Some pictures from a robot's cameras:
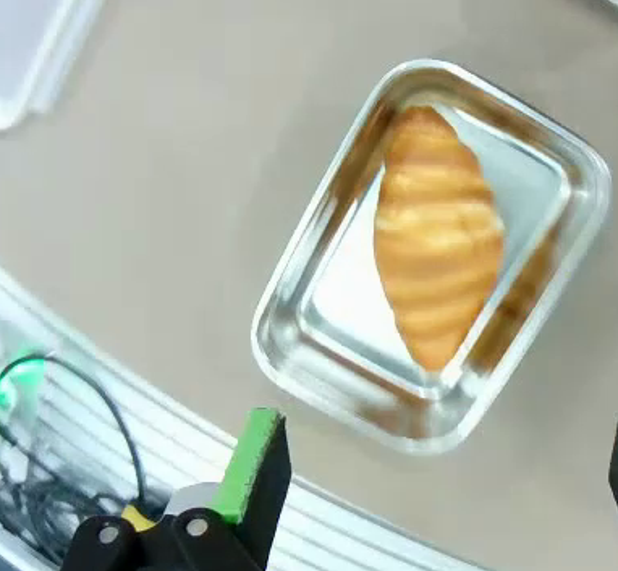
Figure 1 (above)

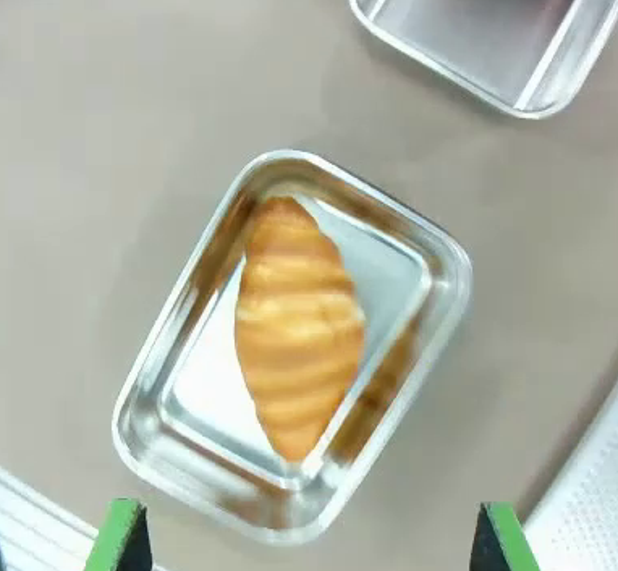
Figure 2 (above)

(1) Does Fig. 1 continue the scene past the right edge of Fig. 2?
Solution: no
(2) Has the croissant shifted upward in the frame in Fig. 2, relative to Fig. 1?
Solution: no
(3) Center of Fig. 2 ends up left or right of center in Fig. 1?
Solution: right
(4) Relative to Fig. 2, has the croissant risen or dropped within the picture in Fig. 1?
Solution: risen
